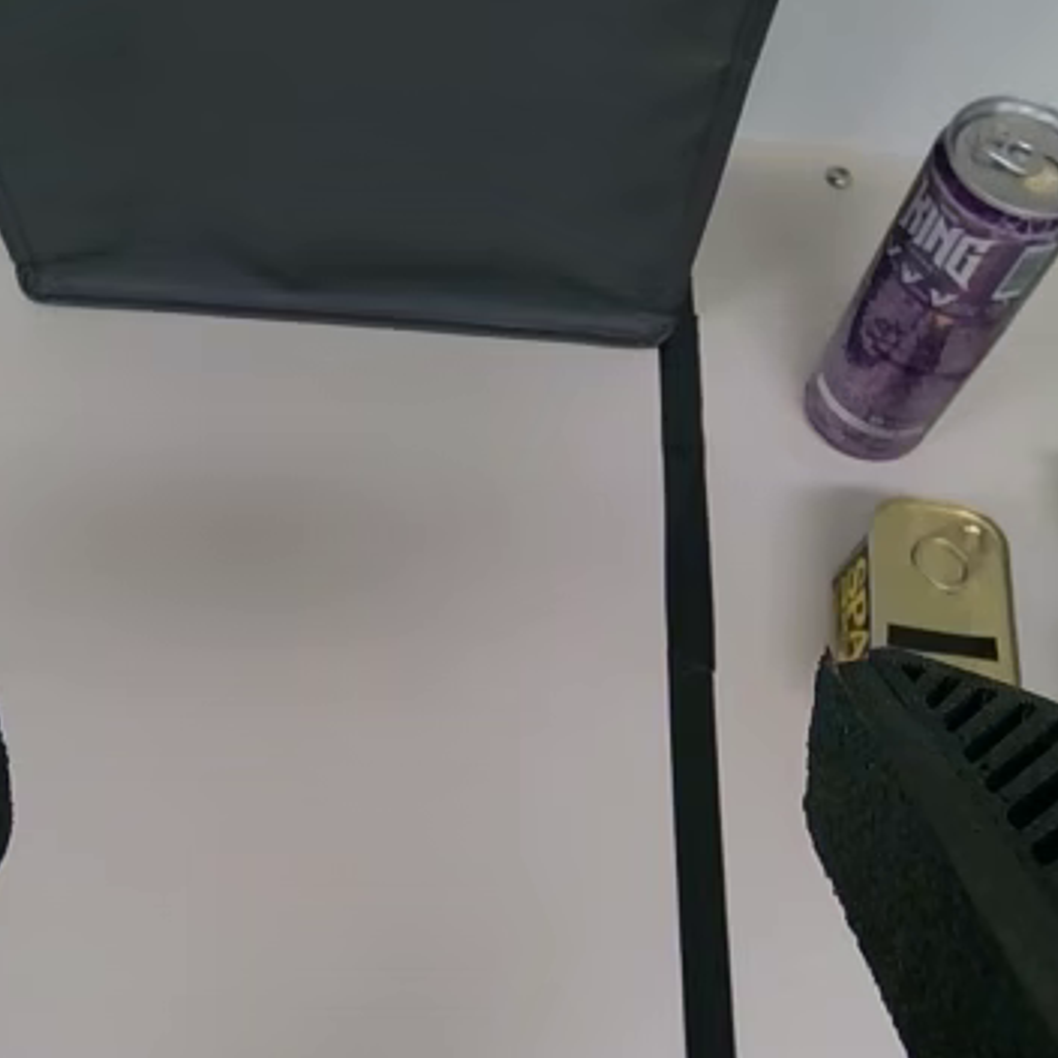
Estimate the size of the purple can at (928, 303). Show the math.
Physical size ≈ 15.6 cm
Edge pixels: (833, 446), (1055, 113)
Size in pixels = √((1055 − 833)² + (446 − 113)²) = 400 px
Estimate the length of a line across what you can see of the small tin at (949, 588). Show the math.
Physical size ≈ 6.4 cm
Edge pixels: (838, 574), (1010, 597)
Size in pixels = √((1010 − 838)² + (597 − 574)²) = 174 px
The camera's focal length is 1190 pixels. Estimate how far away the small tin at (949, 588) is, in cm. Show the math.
Distance from the camera = focal length × physical size / size in pixels = 1190 × 6.4 / 174 = 43.8 cm
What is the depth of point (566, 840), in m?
0.44
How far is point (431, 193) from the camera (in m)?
0.47
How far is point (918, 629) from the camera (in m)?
0.44
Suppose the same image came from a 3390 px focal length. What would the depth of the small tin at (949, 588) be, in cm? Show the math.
Distance from the camera = focal length × physical size / size in pixels = 3390 × 6.4 / 174 = 124.7 cm
